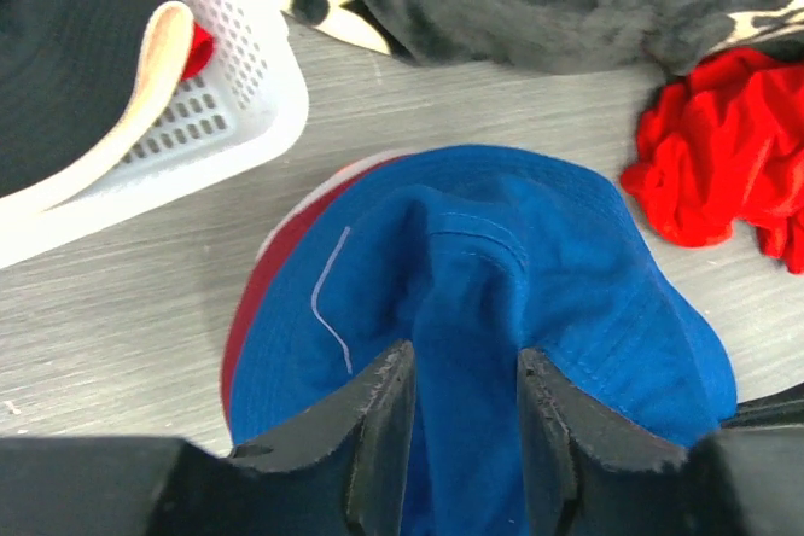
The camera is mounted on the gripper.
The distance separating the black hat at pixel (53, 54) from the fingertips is 13.3in.
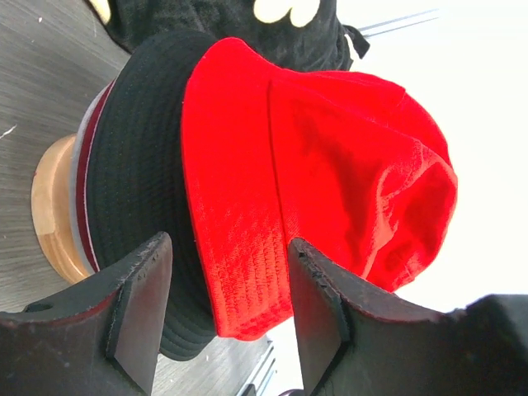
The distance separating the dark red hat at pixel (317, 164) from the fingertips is 3.0in.
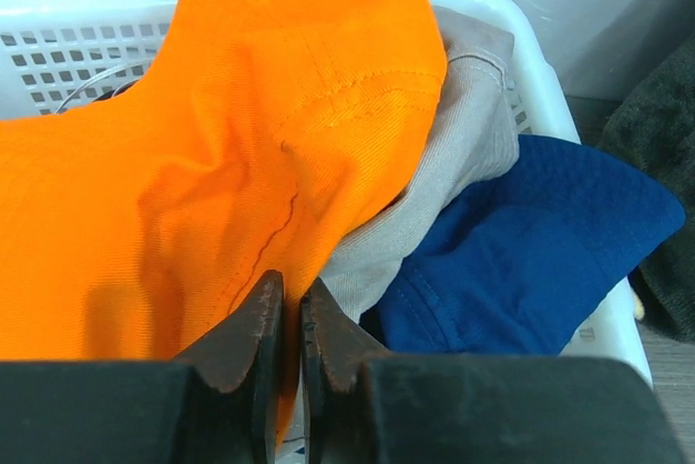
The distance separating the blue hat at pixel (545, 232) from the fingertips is 5.2in.
